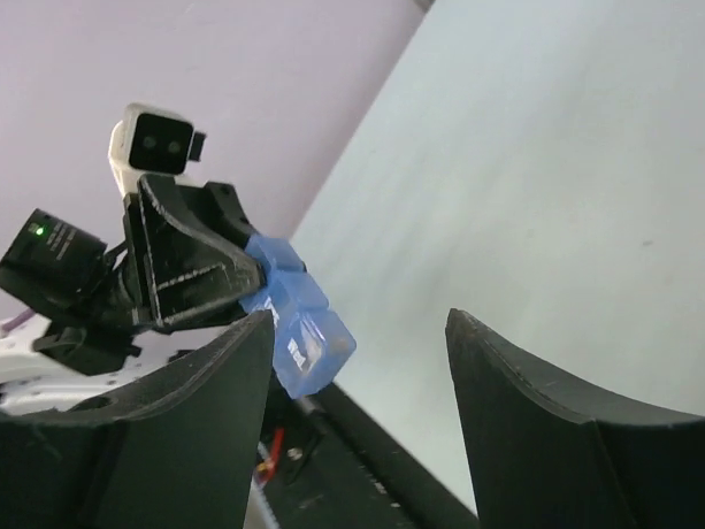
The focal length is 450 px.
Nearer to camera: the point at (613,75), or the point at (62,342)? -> The nearer one is the point at (62,342).
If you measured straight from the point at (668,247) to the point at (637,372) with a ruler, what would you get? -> I get 4 inches.
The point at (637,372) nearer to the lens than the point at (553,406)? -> No
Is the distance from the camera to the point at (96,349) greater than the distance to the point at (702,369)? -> Yes
